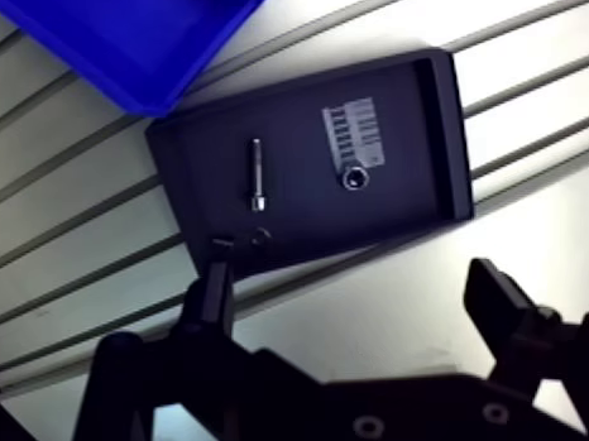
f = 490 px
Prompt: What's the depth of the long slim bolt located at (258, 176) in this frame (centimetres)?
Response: Its depth is about 33.8 cm.

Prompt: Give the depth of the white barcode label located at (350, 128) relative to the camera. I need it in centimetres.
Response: Depth: 33.2 cm.

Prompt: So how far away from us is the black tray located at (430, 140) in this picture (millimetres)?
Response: Approximately 333 mm.

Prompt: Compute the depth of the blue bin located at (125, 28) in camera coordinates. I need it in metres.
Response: 0.307 m or so.

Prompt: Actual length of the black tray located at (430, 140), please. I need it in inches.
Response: I make the black tray located at (430, 140) about 8.3 in.

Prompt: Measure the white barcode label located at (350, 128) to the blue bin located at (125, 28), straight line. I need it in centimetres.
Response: Around 17.2 cm, point to point.

